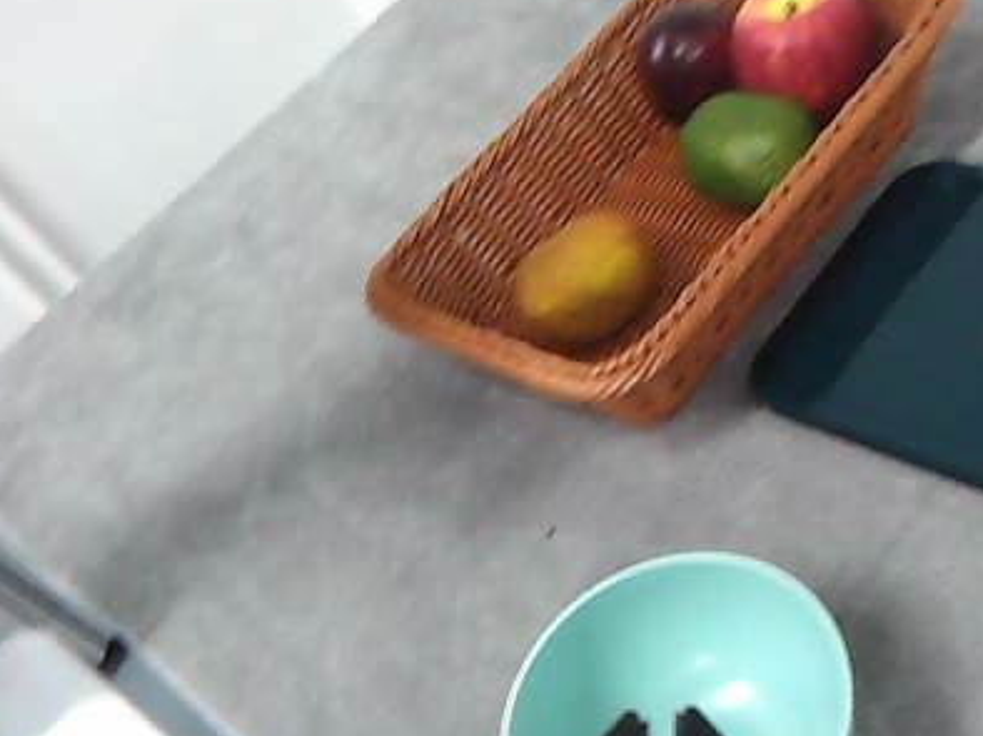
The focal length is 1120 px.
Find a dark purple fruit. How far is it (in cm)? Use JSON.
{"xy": [687, 58], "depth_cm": 57.5}
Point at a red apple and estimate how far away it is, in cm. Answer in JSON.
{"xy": [802, 33], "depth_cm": 53.6}
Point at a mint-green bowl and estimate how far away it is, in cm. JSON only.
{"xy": [717, 634], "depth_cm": 41.4}
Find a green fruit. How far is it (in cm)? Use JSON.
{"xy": [744, 138], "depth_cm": 53.1}
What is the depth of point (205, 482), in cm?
60.8
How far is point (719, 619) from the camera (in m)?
0.410
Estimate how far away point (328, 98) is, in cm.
83.0
